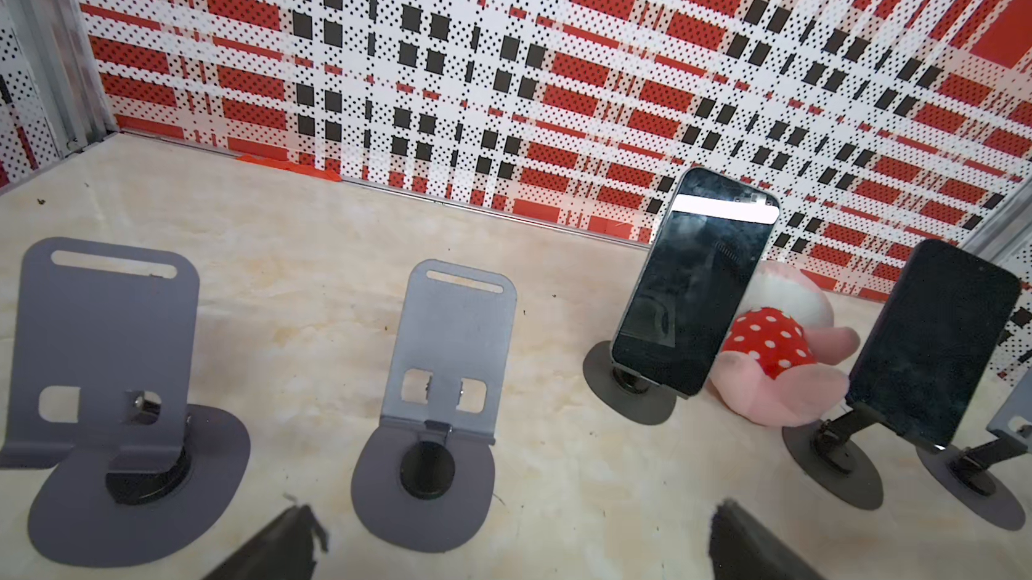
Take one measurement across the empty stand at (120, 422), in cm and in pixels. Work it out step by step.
Actual size ≈ 13.7 cm
Endpoints: (87, 566), (160, 251)
Size in the image = √((160 − 87)² + (566 − 251)²) = 323 px
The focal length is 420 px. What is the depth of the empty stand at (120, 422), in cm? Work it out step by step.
Distance = focal length × actual size / size in the image = 420 × 13.7 / 323 = 17.8 cm
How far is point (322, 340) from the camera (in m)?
0.309
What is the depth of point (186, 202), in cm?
38.5
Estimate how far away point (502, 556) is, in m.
0.232
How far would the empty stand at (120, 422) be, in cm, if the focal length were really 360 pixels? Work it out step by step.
Distance = focal length × actual size / size in the image = 360 × 13.7 / 323 = 15.3 cm
